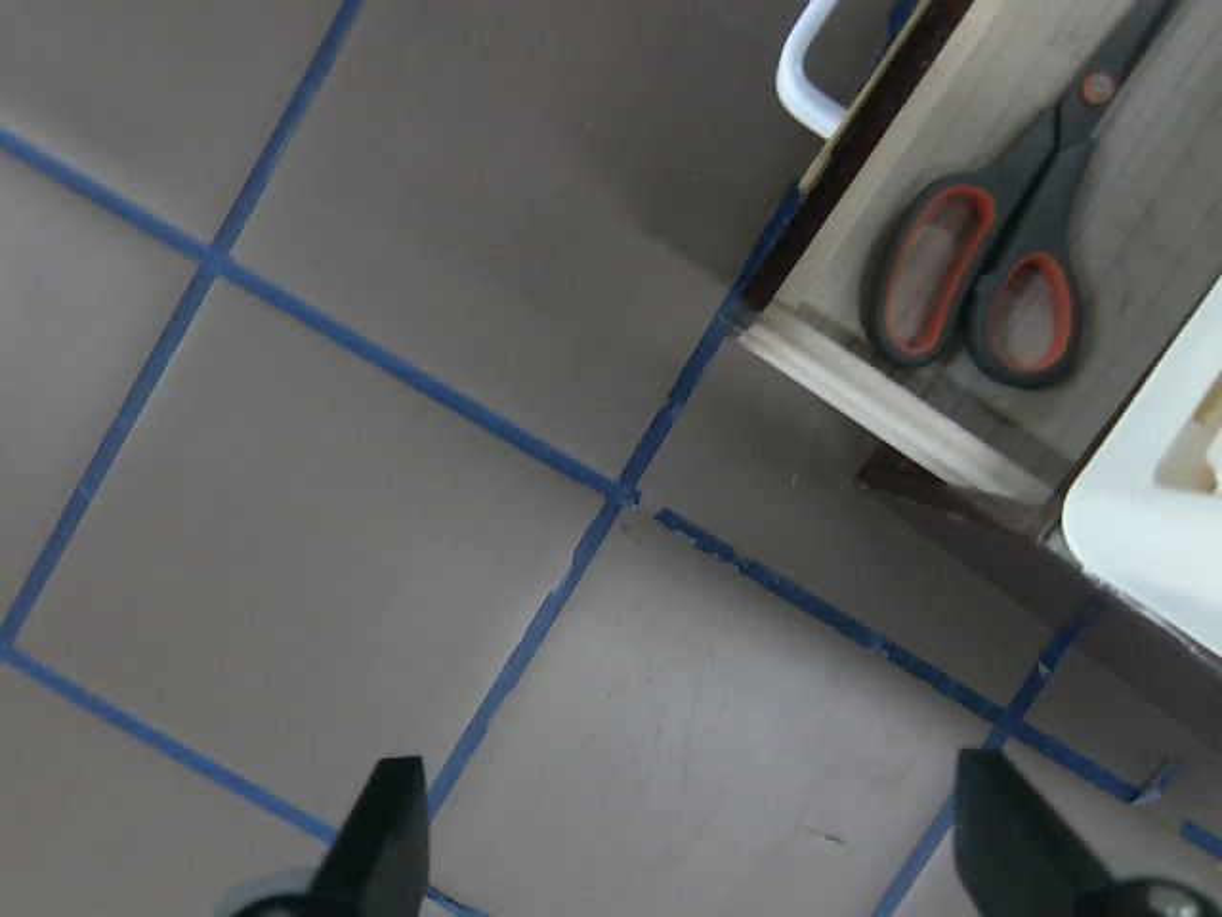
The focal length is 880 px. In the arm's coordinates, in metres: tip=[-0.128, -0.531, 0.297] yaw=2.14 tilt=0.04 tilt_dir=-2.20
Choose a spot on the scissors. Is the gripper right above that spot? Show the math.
Scissors: pixel (978, 249)
Going straight down, the gripper lands at: (648, 530)
Error right in the image ≈ 0.128 m
Error up in the image ≈ 0.127 m
Image right, in the arm's axes = (cos(yaw), sin(yaw)) = (cos(2.14), sin(2.14)) = (-0.539, 0.842)
Image up, in the arm's axes = (-sin(yaw), cos(yaw)) = (-0.842, -0.539)
Move = error right × image right + error up × image up = 0.128 × (-0.539, 0.842) + 0.127 × (-0.842, -0.539) = (-0.176, 0.039) m
Goal = tip + move = (-0.128, -0.531) + (-0.176, 0.039) = (-0.304, -0.492) m
Length of the move = √((-0.176)² + 0.039²) = 0.180 m
Lined up (within 0.02 m)? 0.180 ≥ 0.02, so no
